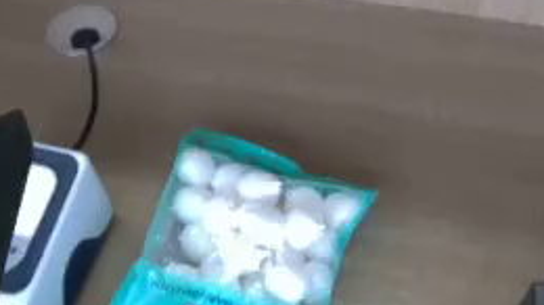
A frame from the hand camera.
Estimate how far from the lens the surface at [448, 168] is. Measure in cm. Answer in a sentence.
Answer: That's 49.0 centimetres.
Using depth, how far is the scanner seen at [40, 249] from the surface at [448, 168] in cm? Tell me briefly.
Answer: Straight line: 28.2 centimetres.
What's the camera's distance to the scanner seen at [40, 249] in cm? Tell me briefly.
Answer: Approximately 36.9 centimetres.
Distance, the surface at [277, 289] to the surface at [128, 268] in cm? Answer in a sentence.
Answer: I'd say 10.6 centimetres.
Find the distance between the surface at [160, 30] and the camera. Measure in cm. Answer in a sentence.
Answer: Its depth is about 57.4 centimetres.
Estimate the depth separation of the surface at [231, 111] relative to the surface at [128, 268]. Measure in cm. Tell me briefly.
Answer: by 8.6 centimetres
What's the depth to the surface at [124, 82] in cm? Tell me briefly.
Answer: Roughly 53.6 centimetres.
